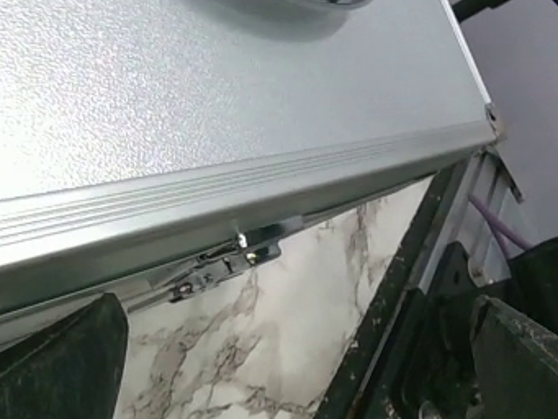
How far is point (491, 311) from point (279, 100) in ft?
0.22

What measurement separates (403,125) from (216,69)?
0.231 ft

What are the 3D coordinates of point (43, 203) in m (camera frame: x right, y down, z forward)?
(-0.035, -0.001, 0.098)

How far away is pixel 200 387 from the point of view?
0.978ft

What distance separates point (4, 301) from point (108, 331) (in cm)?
3.3

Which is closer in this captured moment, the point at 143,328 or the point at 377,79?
the point at 377,79

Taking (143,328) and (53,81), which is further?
(143,328)

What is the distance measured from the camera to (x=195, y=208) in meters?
0.12

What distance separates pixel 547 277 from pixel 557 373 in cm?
33.6

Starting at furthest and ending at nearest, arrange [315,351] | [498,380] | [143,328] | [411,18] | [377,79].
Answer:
[315,351]
[143,328]
[411,18]
[377,79]
[498,380]

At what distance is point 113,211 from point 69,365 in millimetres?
33

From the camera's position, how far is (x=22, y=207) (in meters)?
0.10

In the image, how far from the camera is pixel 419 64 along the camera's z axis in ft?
0.70

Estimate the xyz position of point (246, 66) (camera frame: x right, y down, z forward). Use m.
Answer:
(-0.007, -0.032, 0.144)

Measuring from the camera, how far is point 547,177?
71.2 centimetres

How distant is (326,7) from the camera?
0.525ft

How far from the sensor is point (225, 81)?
13.8 cm

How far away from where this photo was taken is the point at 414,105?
7.78 inches

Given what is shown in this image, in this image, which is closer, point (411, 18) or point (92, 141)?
point (92, 141)

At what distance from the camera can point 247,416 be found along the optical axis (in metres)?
0.31

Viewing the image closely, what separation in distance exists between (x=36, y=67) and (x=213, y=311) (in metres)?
0.23

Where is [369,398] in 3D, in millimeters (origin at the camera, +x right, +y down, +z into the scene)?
(56, 118, 394)

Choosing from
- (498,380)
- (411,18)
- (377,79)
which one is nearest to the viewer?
(498,380)
